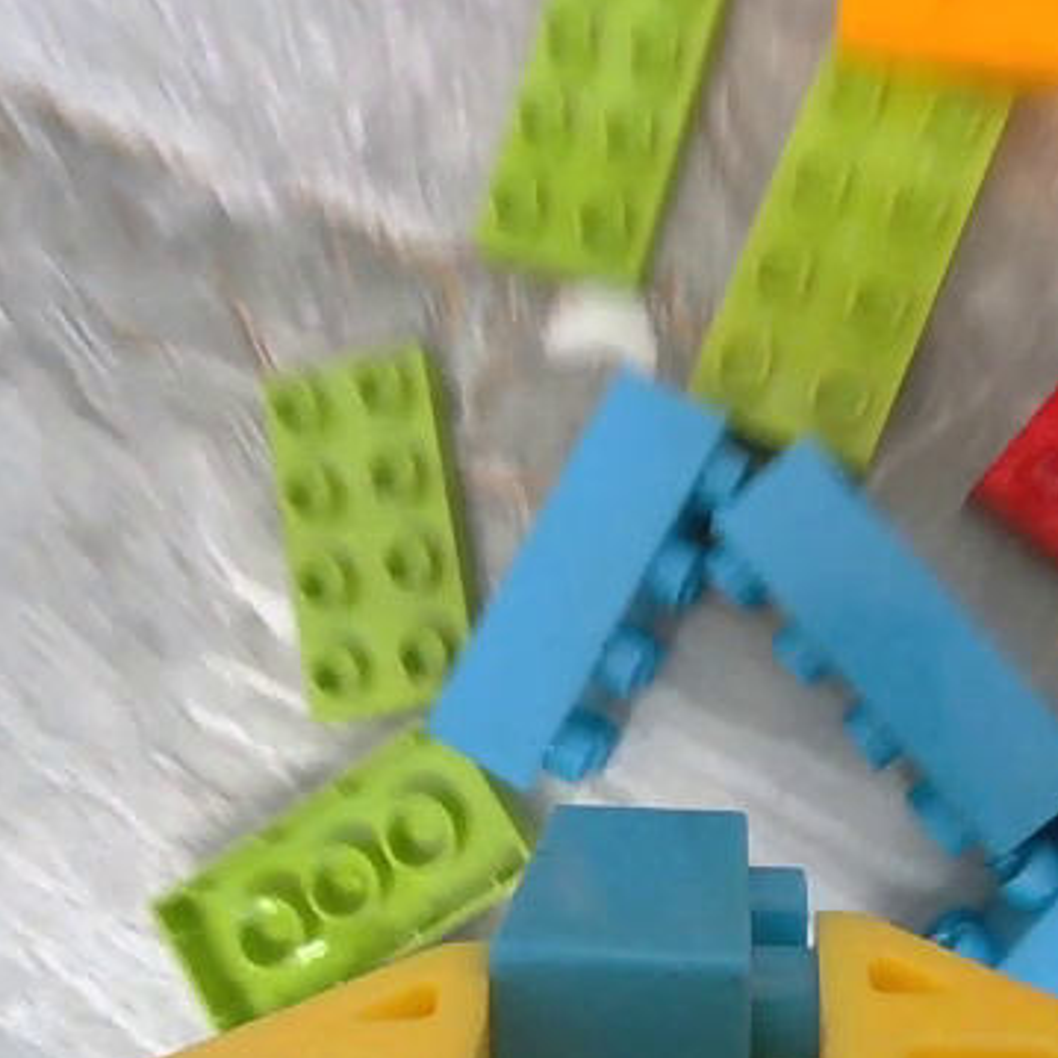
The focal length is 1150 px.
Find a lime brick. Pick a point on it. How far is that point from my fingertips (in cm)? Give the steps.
Where the fingertips would meet: at (647, 994), depth: about 9.3 cm
Lime brick: at (635, 4), depth: about 20.4 cm
Ahead = object depth - fingertip depth = 20.4 - 9.3 = 11.1 cm
Right of the fingertips: about -0.1 cm
Down from the fingertips: about -13.4 cm
Distance = sqrt(ahead^2 + right^2 + down^2) = sqrt(11.1^2 + (-0.1)^2 + (-13.4)^2) = 17.4 cm
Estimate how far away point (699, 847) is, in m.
0.095
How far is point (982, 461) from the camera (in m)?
0.195
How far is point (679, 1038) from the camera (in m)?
0.077
